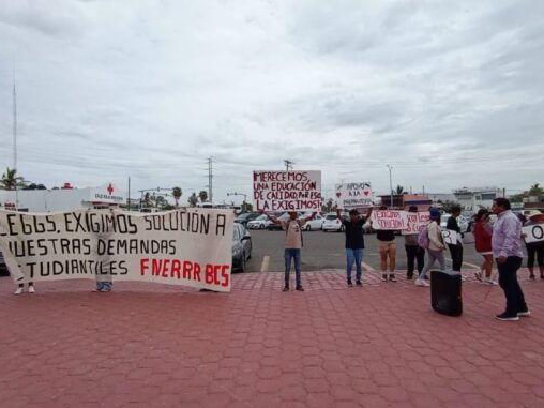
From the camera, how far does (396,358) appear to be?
15.4 ft

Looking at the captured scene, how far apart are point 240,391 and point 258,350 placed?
1069 mm

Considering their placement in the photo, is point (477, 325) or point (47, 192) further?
point (47, 192)

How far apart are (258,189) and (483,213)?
15.6 ft

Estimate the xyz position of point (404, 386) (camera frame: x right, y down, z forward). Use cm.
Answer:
(123, 169, 398)

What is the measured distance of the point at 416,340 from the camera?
530 centimetres

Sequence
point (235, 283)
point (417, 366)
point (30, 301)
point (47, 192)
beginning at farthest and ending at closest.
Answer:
point (47, 192) → point (235, 283) → point (30, 301) → point (417, 366)

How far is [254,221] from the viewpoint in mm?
43933

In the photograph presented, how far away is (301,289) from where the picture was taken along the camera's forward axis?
8501 mm

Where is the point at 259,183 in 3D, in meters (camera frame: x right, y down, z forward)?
(-0.27, -0.44, 9.42)

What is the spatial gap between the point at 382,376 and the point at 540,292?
5562mm

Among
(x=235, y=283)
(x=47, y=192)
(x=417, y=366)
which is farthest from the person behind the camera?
(x=47, y=192)

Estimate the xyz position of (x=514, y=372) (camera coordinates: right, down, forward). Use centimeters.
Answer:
(242, 168, 428)

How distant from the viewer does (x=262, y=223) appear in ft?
140

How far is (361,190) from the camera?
36.6ft

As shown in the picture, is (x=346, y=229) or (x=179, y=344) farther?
(x=346, y=229)

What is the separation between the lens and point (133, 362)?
15.3ft

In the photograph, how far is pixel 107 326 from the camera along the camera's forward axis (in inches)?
239

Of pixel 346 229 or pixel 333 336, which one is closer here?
pixel 333 336

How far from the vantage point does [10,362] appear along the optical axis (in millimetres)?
4727

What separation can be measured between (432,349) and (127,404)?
3.34 m

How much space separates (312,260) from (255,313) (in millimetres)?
7779

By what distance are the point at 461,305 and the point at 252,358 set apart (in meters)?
3.42
